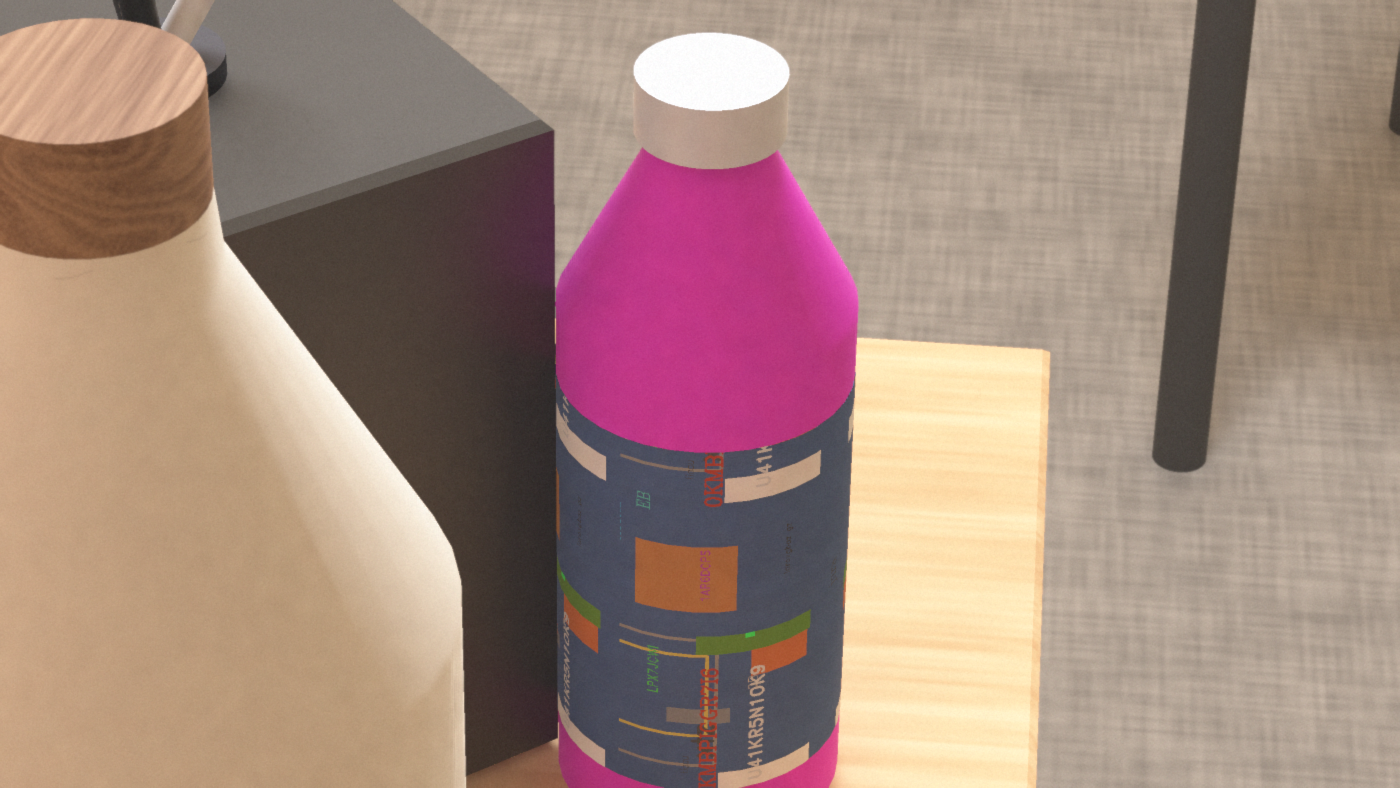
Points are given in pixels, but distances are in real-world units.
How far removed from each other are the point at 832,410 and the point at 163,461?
1.050 ft

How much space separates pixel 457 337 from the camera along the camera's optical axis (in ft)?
2.542

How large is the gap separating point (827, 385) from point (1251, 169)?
151.6cm

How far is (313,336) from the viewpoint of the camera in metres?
0.753

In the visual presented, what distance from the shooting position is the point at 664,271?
0.756 meters

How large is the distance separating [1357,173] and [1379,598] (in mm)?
406

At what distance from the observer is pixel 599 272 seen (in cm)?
76.6

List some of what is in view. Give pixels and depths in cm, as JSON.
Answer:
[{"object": "bottle", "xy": [704, 447], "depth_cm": 76.6}]

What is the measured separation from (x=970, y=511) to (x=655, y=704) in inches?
5.71

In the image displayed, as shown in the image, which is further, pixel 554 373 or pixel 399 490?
pixel 554 373

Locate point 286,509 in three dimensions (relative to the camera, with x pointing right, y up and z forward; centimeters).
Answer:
(-5.1, -1.4, 48.0)

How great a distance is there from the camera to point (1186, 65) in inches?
92.63

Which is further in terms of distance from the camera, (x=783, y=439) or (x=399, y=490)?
(x=783, y=439)

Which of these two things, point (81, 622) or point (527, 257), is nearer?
point (81, 622)

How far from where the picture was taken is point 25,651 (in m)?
0.472

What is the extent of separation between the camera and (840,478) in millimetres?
792

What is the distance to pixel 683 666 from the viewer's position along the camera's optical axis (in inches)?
31.38

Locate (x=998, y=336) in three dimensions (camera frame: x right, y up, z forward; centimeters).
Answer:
(16.1, 3.1, 210.6)
